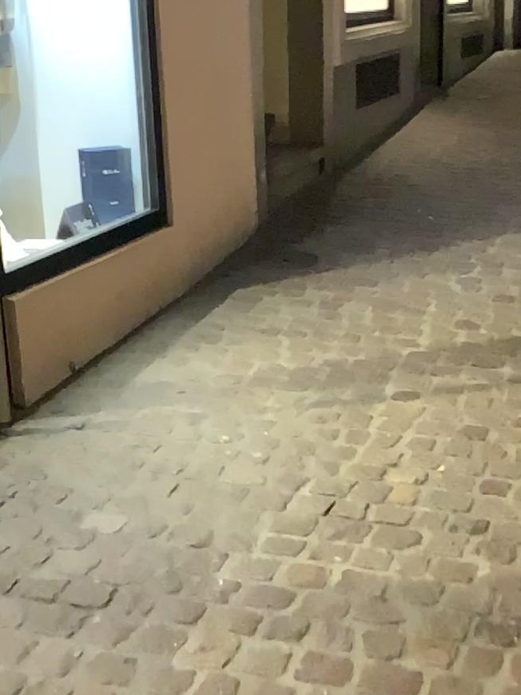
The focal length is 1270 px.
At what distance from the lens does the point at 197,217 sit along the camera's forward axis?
15.8 feet

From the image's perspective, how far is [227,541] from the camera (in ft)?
9.06

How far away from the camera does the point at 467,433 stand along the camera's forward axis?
3288 mm

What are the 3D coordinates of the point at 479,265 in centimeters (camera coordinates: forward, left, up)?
(484, -84, 31)

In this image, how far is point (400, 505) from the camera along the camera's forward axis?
291 centimetres

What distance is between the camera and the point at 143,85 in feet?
14.5

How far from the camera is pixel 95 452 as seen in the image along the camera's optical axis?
3241 mm

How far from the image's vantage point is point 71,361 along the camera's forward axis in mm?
3851

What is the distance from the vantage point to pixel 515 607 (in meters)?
2.48

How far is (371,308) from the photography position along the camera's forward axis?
4379 mm
